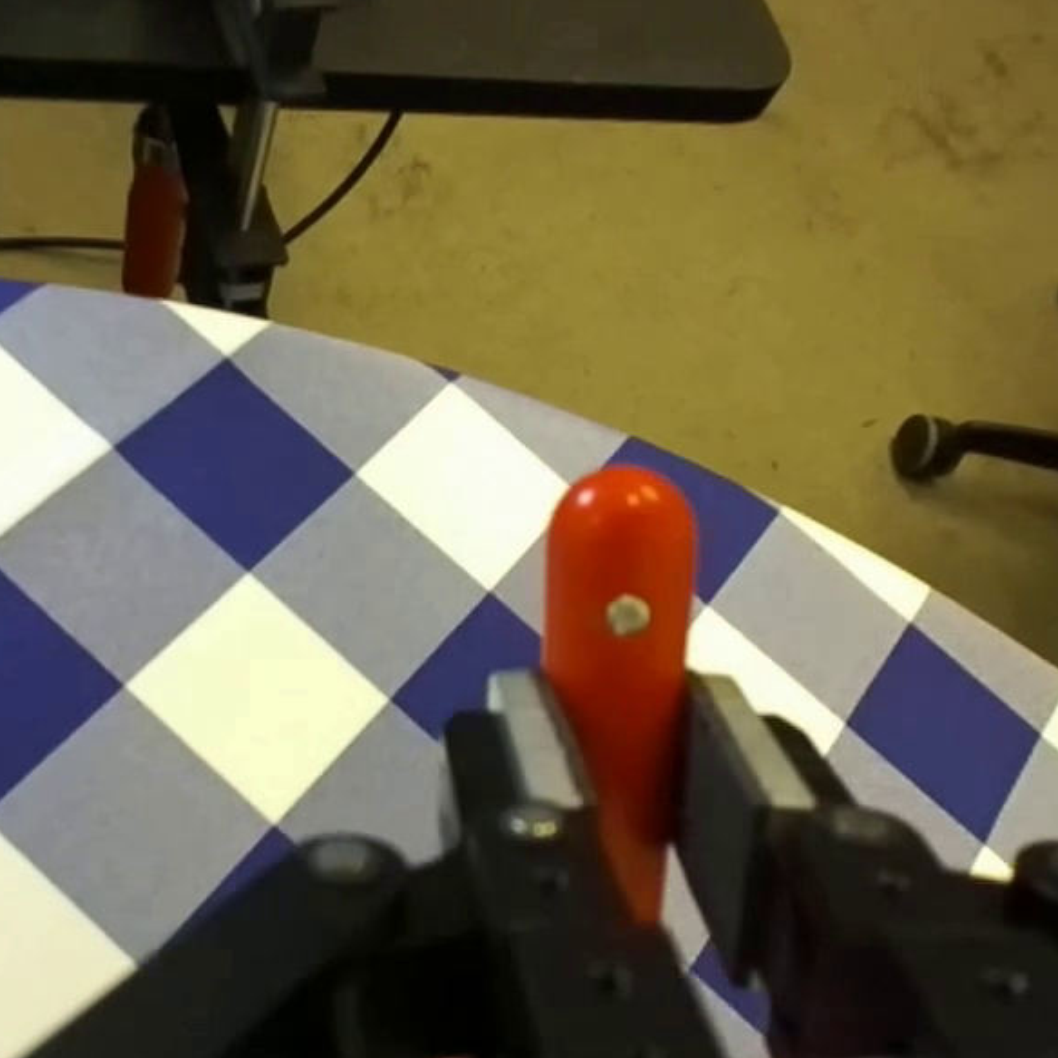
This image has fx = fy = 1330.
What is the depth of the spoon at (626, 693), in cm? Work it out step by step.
True span ≈ 1.6 cm
Opposite edges: (555, 690), (682, 696)
Apparent span = √((682 - 555)² + (696 - 690)²) = 127 px
Depth = focal length × true span / apparent span = 1330 × 1.6 / 127 = 16.8 cm
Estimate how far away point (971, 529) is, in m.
1.507
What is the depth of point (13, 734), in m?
0.275
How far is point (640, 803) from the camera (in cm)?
16.8
